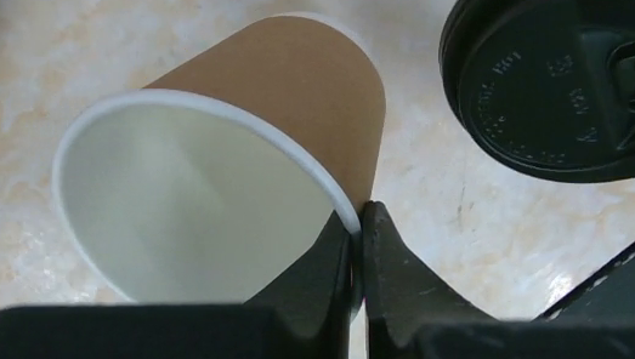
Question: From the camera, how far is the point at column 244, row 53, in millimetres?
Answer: About 145 mm.

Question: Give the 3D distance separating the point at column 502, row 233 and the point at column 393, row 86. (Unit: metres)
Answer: About 0.118 m apart.

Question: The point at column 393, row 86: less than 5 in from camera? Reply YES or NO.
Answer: NO

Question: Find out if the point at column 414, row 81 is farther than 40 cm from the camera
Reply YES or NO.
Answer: NO

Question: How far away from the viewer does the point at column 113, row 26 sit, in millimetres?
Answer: Estimated at 274 mm.

